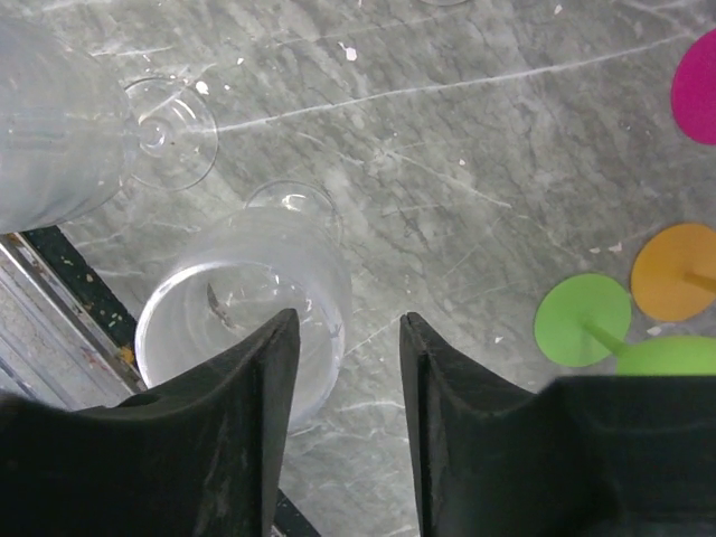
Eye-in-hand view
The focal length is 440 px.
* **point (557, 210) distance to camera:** 30.4 centimeters
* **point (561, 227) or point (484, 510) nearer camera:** point (484, 510)
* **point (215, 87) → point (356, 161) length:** 9.8 centimeters
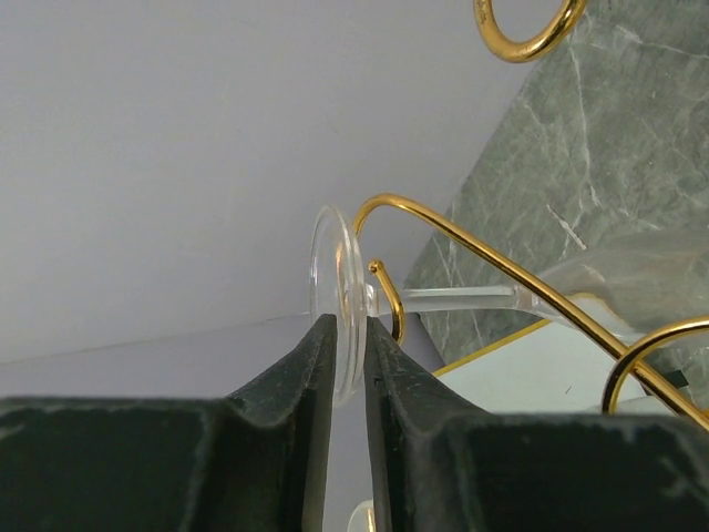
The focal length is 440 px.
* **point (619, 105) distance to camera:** 39.3 centimeters
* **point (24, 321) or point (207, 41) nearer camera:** point (207, 41)
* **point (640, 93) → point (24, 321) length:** 65.4 centimeters
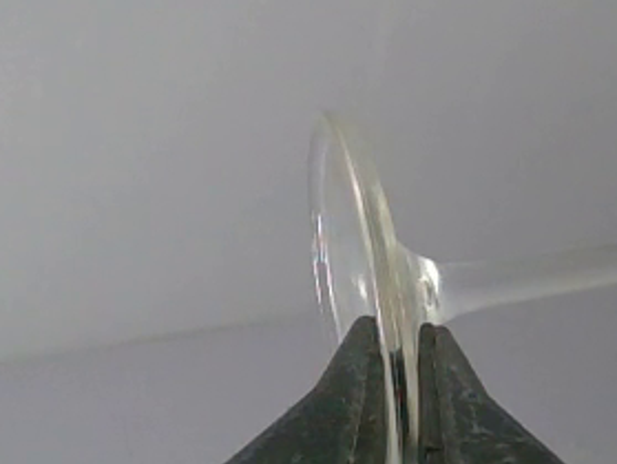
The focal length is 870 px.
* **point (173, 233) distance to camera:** 54.5 centimeters
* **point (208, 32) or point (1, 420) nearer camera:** point (208, 32)
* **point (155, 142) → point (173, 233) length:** 7.2 centimeters
